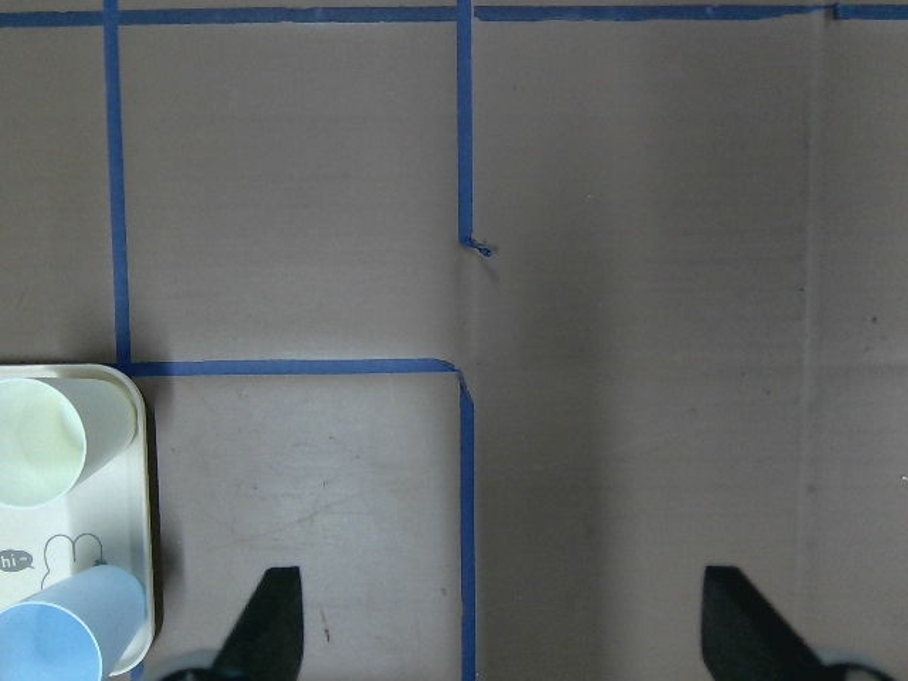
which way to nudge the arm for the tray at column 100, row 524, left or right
Pretty sure it's left.
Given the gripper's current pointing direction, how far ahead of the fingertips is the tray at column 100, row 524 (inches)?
That'd be 11.8 inches.
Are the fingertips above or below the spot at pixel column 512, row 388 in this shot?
In the shot, the fingertips are below the spot at pixel column 512, row 388.
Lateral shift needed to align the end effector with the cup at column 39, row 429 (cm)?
Approximately 31.2 centimetres left.
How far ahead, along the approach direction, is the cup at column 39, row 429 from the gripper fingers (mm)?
302 millimetres more.
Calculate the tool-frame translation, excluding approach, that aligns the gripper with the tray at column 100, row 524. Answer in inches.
Shift 10.7 inches left and 4.2 inches down.
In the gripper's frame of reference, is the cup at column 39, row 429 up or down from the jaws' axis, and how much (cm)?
It's 3.8 centimetres down in the gripper's frame.
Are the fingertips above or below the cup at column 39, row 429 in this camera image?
The fingertips appear below the cup at column 39, row 429 in the camera image.
